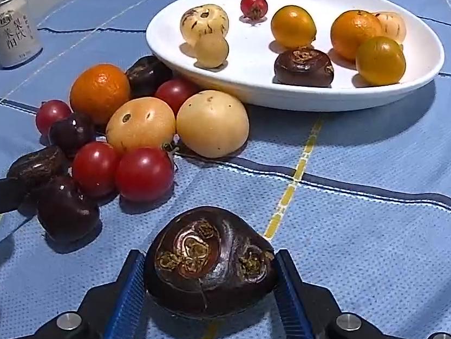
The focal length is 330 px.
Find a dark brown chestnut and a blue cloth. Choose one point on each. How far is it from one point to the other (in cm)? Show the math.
Dark brown chestnut: pixel (210, 263), depth ≈ 10.9 cm
Blue cloth: pixel (424, 238), depth ≈ 13.7 cm
Gap in the image plane ≈ 10.5 cm
Depth gap = 13.7 - 10.9 = 2.8 cm
Distance = √(gap in the image plane² + depth gap²) = √(10.5² + 2.8²) = 10.9 cm
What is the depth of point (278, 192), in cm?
17.3
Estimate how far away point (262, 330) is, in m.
0.122
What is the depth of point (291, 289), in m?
0.095
